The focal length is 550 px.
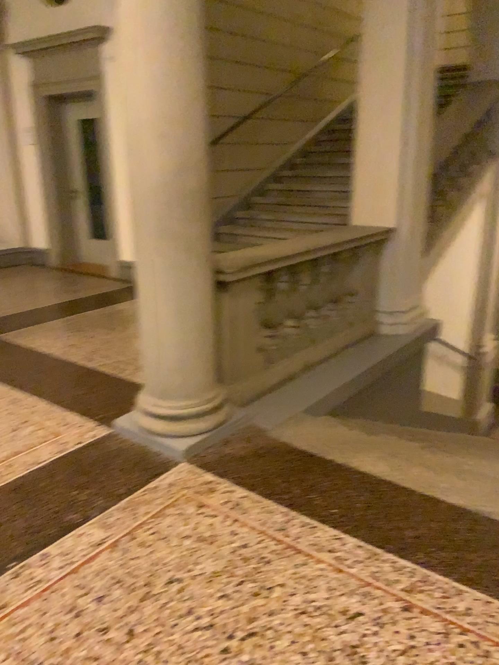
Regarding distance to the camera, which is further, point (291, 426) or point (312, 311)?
point (312, 311)

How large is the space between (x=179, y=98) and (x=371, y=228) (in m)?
2.29

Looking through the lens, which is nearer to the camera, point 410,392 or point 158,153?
point 158,153

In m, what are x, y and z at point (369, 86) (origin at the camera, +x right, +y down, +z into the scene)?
(0.95, -1.89, 4.36)

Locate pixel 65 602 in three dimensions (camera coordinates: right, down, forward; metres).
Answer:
(-0.62, 0.94, 1.88)

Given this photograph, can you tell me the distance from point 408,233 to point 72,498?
334 cm

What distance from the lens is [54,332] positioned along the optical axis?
467 cm

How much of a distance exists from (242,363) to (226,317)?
13.2 inches

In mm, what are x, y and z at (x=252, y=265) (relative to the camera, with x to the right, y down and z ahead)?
(21, -341, 3129)

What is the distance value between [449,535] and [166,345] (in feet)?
5.01

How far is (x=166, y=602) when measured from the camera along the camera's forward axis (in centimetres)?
187

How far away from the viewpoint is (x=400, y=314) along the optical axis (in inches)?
186

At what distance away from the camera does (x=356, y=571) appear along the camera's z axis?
2.00 m

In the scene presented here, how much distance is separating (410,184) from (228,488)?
298cm

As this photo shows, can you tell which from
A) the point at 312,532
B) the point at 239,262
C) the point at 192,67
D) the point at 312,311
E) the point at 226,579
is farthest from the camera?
the point at 312,311

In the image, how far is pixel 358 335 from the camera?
4.34 meters

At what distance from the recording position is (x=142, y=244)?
2662mm

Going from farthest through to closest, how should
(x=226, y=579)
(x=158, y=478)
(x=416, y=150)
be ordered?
(x=416, y=150)
(x=158, y=478)
(x=226, y=579)

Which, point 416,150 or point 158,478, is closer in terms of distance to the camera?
point 158,478

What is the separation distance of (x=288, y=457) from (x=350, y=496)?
1.37ft

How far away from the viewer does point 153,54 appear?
2400 mm

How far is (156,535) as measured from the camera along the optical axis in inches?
86.7

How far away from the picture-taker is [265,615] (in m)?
1.82
